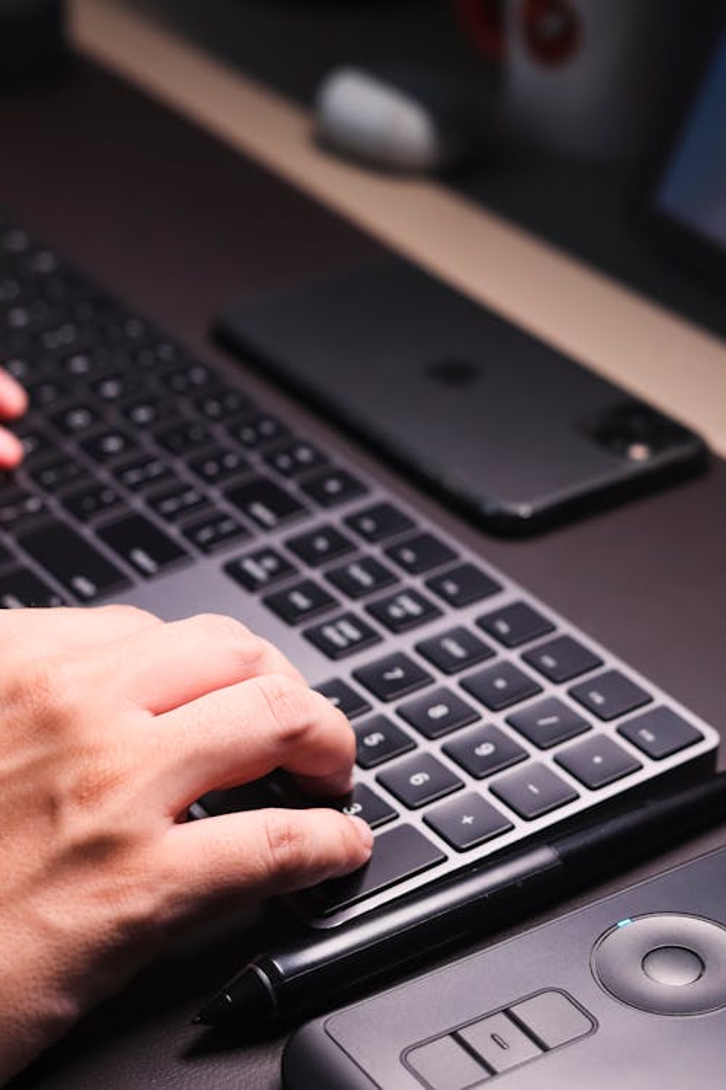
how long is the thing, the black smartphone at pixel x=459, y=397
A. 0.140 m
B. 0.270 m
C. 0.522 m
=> A. 0.140 m
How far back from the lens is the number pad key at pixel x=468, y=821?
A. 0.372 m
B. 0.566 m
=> B. 0.566 m
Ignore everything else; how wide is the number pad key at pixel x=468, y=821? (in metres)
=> 0.013 m.
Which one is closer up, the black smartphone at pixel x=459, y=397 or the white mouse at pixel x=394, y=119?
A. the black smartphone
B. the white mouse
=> A. the black smartphone
